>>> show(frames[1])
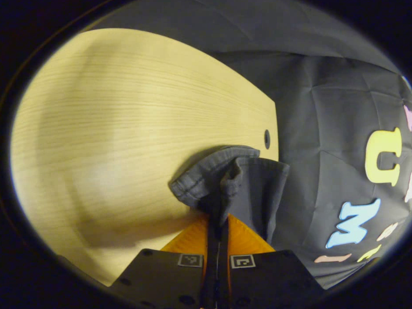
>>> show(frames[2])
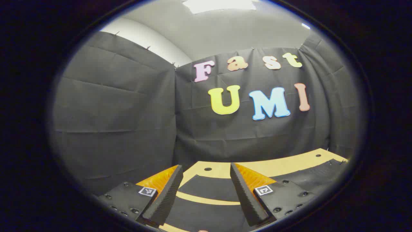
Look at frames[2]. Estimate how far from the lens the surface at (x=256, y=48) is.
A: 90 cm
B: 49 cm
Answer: A
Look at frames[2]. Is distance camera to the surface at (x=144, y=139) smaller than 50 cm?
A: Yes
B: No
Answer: B
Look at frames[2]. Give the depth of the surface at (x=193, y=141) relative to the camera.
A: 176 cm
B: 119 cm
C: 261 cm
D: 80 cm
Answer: B
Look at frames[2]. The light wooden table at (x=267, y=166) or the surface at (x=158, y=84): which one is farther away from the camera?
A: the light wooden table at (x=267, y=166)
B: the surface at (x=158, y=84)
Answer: B
